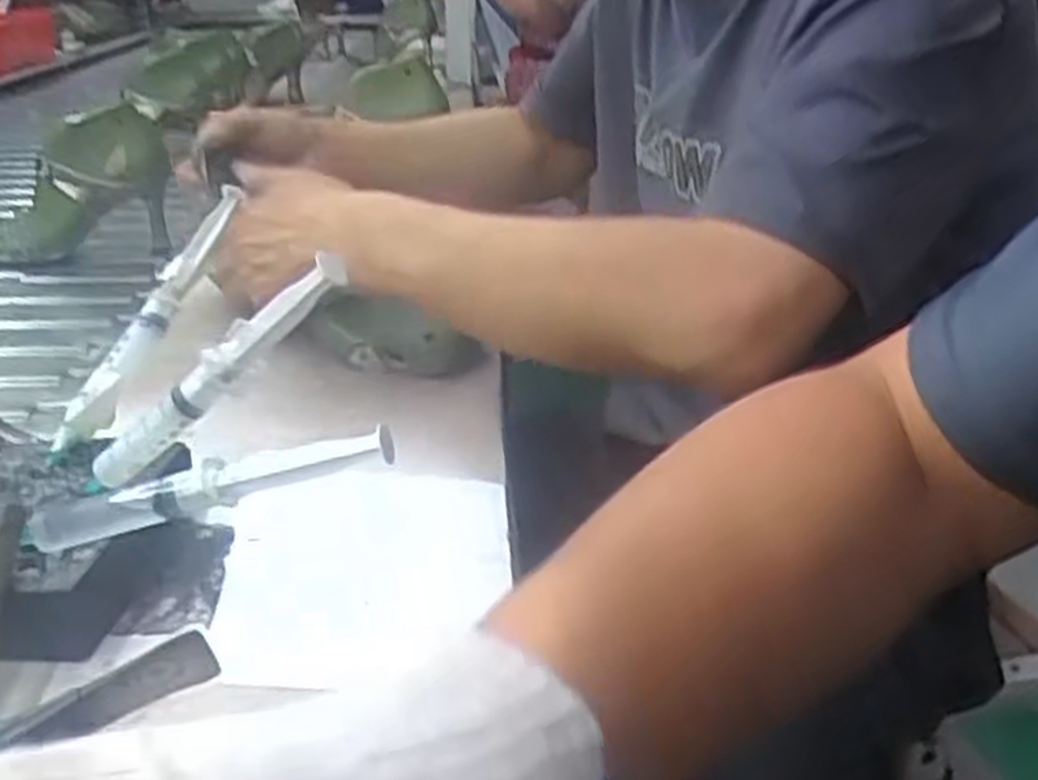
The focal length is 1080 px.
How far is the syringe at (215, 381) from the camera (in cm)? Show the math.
Endpoints: (99, 483), (338, 257)
Physical span ≈ 13.4 cm
Apparent span = √((338 − 99)² + (483 − 257)²) = 329 px
Depth = focal length × physical span / apparent span = 1080 × 13.4 / 329 = 44.0 cm
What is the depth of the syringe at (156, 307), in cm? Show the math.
Endpoints: (240, 193), (57, 453)
Physical span ≈ 16.0 cm
Apparent span = √((240 − 57)² + (453 − 193)²) = 318 px
Depth = focal length × physical span / apparent span = 1080 × 16.0 / 318 = 54.3 cm
